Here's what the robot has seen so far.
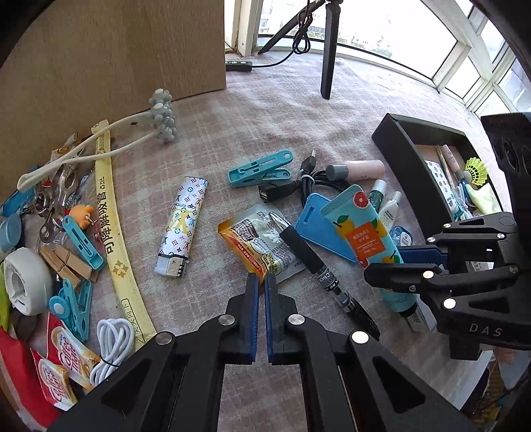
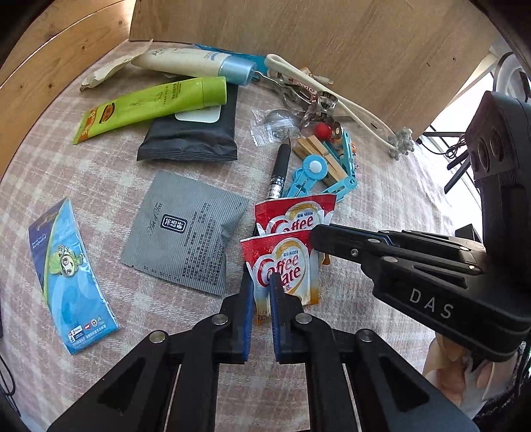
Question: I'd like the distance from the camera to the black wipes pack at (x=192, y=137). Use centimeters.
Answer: ~15 centimeters

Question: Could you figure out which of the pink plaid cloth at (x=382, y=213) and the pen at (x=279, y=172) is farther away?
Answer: the pink plaid cloth

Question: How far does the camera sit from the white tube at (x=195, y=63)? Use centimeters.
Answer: ~15 centimeters

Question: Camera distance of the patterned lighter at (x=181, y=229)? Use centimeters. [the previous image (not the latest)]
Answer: ~14 centimeters

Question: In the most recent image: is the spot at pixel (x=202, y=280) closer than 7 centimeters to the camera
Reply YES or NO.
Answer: NO

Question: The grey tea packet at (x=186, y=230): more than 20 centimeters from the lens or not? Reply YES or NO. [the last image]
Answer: NO

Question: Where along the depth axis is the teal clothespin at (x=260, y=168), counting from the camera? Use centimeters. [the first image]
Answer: ~16 centimeters

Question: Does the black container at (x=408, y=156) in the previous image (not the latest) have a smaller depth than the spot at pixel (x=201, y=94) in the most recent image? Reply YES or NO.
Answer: NO

